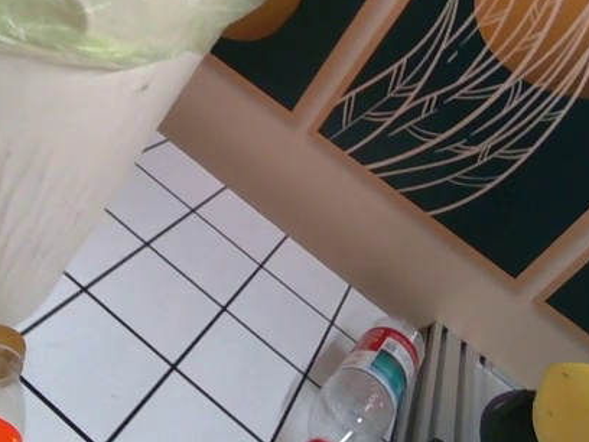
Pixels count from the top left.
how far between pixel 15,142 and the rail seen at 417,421 approx. 0.488 m
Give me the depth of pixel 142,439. approx. 0.410 m
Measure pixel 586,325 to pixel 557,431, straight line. approx. 0.718 m
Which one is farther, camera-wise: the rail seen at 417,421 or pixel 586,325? pixel 586,325
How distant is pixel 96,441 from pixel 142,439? approx. 0.035 m
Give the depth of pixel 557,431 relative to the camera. approx. 0.095 m
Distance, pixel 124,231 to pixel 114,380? approx. 0.172 m
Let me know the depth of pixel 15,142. approx. 0.264 m
